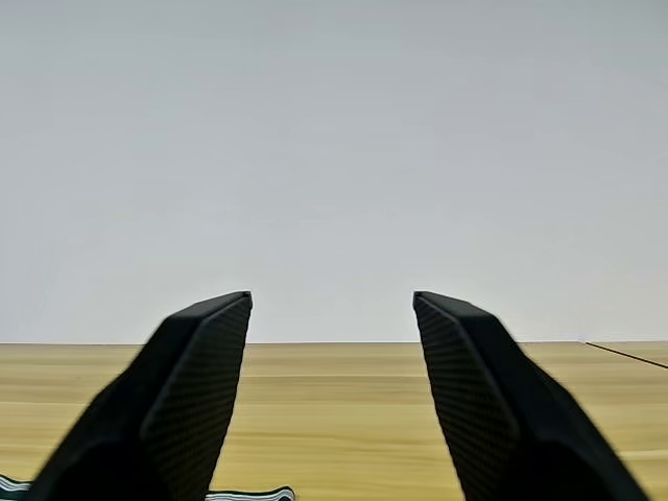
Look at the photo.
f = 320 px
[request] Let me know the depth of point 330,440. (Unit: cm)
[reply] 37.6
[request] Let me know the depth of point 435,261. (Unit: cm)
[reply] 69.3
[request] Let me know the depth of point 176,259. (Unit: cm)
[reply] 73.4
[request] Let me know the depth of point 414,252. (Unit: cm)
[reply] 69.2
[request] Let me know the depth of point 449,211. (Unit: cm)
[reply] 67.3
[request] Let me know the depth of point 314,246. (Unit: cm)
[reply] 70.5
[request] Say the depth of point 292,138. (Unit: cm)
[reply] 67.1
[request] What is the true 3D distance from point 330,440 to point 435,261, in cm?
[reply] 44.8
